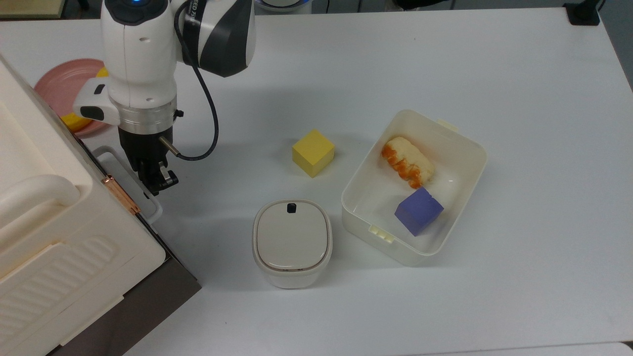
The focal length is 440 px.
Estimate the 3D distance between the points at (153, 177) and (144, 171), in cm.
2.8
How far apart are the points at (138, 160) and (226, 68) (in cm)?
21.8
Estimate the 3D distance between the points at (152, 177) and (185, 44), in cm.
23.5
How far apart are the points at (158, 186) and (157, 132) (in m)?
0.109
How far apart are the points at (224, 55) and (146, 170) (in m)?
0.229
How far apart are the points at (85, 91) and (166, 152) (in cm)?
13.4
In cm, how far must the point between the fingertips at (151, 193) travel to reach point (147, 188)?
3.2
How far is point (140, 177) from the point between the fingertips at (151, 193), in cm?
4.6
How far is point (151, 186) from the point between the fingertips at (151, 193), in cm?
5.9
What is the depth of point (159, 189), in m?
0.685
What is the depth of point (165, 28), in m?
0.510
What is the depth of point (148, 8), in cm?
49.5
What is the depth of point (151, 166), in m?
0.671
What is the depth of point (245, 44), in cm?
59.2
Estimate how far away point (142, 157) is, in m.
0.643
